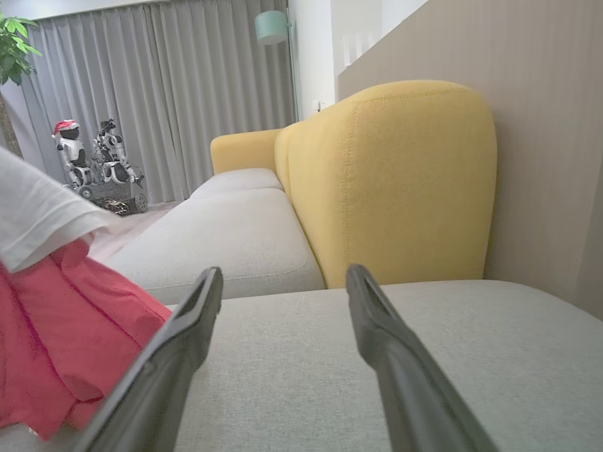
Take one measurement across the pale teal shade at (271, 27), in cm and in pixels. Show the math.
Real size: about 31.7 cm
Endpoints: (254, 30), (288, 25)
Size in pixels = sqrt((288 - 254)^2 + (30 - 25)^2) = 34 px
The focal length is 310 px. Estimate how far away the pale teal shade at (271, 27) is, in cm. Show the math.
Depth = focal length * real size / size in pixels = 310 * 31.7 / 34 = 289.0 cm
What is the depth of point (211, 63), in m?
3.342
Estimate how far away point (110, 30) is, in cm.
319.7
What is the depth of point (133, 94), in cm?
339.4
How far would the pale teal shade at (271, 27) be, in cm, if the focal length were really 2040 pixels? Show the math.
Depth = focal length * real size / size in pixels = 2040 * 31.7 / 34 = 1902.0 cm
